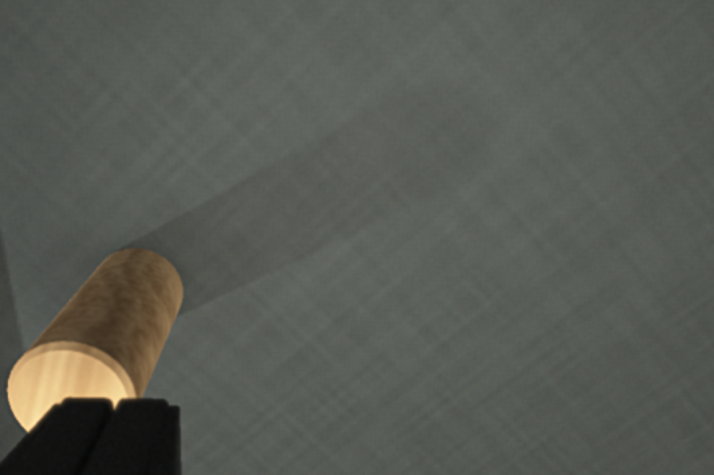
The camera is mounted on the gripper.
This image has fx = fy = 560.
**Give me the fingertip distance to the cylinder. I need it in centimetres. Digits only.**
4.5

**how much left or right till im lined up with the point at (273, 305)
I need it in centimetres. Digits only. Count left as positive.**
-2.5

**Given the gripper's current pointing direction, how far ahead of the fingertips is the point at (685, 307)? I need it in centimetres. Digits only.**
9.7

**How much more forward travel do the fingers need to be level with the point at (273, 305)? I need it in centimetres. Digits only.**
10.0

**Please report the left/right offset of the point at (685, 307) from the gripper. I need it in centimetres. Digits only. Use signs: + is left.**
-16.7

